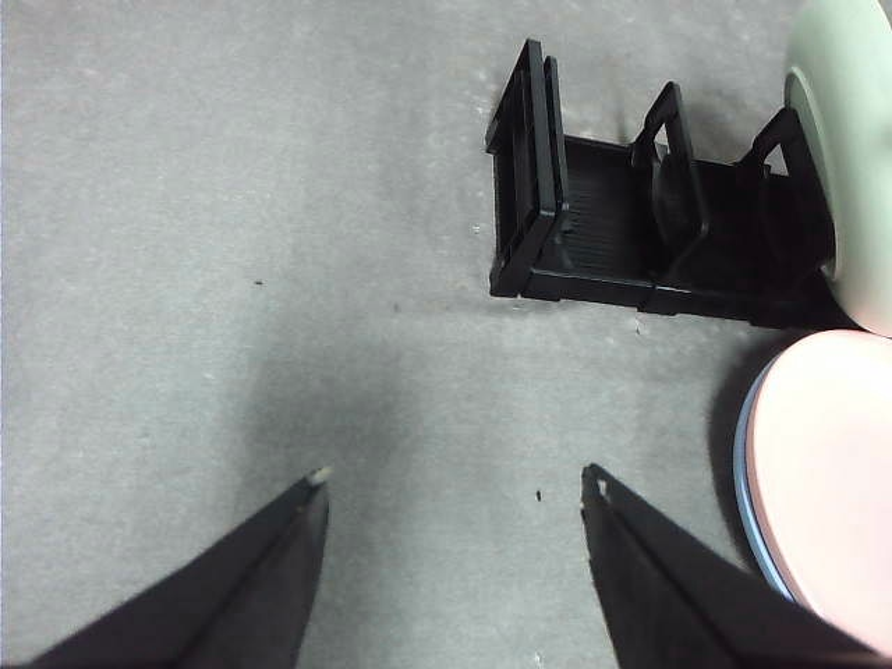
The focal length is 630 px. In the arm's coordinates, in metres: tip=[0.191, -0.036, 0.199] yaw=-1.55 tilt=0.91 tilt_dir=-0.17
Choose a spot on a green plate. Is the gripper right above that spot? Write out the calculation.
Green plate: at (850, 167)
Spot straight below the gripper: (362, 610)
Error right in the picture ≈ 0.200 m
Error up in the picture ≈ 0.178 m
Picture right, in the arm's axes = (cos(yaw), sin(yaw)) = (cos(-1.55), sin(-1.55)) = (0.021, -1.000)
Picture up, in the arm's axes = (-sin(yaw), cos(yaw)) = (1.000, 0.021)
Move = error right × picture right + error up × picture up = 0.200 × (0.021, -1.000) + 0.178 × (1.000, 0.021) = (0.182, -0.196) m
Target = tip + move = (0.191, -0.036) + (0.182, -0.196) = (0.373, -0.232) m
Length of the move = √(0.182² + (-0.196)²) = 0.267 m
Lined up (within 0.02 m)? 0.267 ≥ 0.02, so no
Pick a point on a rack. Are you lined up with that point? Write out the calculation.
Rack: at (586, 225)
Spot straight below the gripper: (362, 610)
Error right in the picture ≈ 0.124 m
Error up in the picture ≈ 0.223 m
Picture right, in the arm's axes = (cos(yaw), sin(yaw)) = (cos(-1.55), sin(-1.55)) = (0.021, -1.000)
Picture up, in the arm's axes = (-sin(yaw), cos(yaw)) = (1.000, 0.021)
Move = error right × picture right + error up × picture up = 0.124 × (0.021, -1.000) + 0.223 × (1.000, 0.021) = (0.226, -0.119) m
Target = tip + move = (0.191, -0.036) + (0.226, -0.119) = (0.417, -0.155) m
Length of the move = √(0.226² + (-0.119)²) = 0.255 m
Lined up (within 0.02 m)? 0.255 ≥ 0.02, so no
